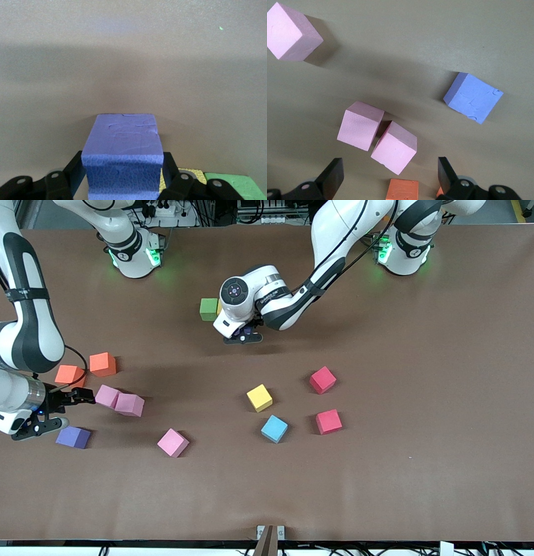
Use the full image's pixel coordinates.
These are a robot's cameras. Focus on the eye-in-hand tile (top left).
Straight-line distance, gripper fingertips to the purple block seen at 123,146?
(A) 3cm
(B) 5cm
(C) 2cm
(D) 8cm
B
